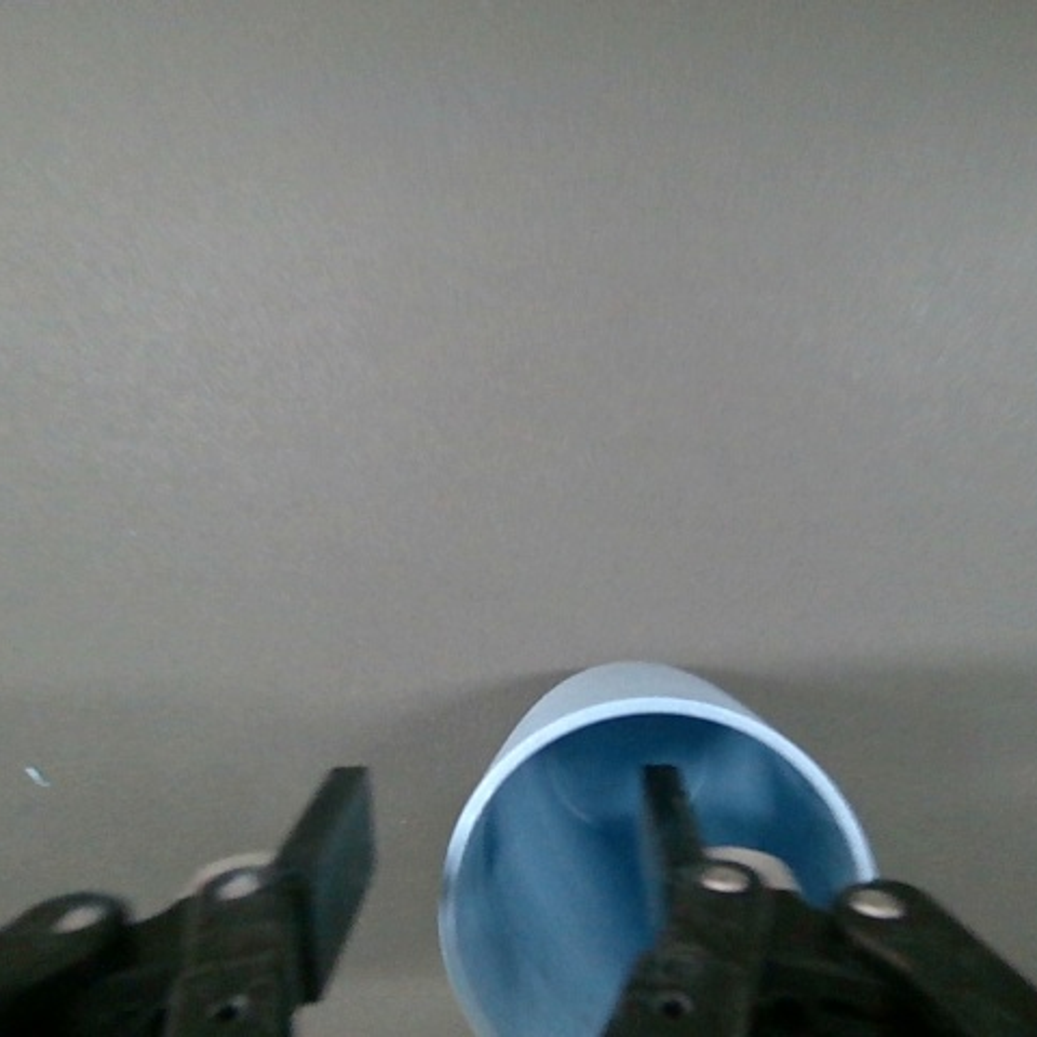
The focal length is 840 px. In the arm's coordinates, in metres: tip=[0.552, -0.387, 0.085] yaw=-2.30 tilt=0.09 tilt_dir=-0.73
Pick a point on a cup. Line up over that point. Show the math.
Cup: pixel (551, 876)
Going straight down, the gripper lands at: (517, 773)
Offset right in the image ≈ 0.009 m
Offset up in the image ≈ -0.020 m
Image right, in the arm's axes = (cos(yaw), sin(yaw)) = (cos(-2.30), sin(-2.30)) = (-0.666, -0.746)
Image up, in the arm's axes = (-sin(yaw), cos(yaw)) = (0.746, -0.666)
Move = offset right * image right + offset up * image up = 0.009 * (-0.666, -0.746) + (-0.020) * (0.746, -0.666) = (-0.021, 0.007) m
New position = tip + move = (0.552, -0.387) + (-0.021, 0.007) = (0.531, -0.380) m
Distance to move = sqrt((-0.021)^2 + 0.007^2) = 0.022 m
Lined up already (within 0.02 m)? 0.022 >= 0.02, so no
